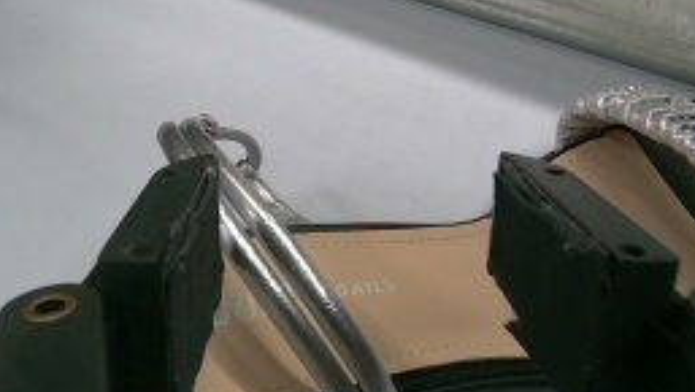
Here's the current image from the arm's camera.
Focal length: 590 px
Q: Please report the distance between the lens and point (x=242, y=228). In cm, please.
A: 9.5 cm.
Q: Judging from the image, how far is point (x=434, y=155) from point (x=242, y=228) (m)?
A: 0.153 m.
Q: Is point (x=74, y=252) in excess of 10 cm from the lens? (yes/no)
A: Yes.
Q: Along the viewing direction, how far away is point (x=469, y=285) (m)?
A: 0.157 m.
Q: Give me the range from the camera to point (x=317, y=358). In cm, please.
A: 11.1 cm.
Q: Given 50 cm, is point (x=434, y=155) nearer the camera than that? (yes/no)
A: Yes.
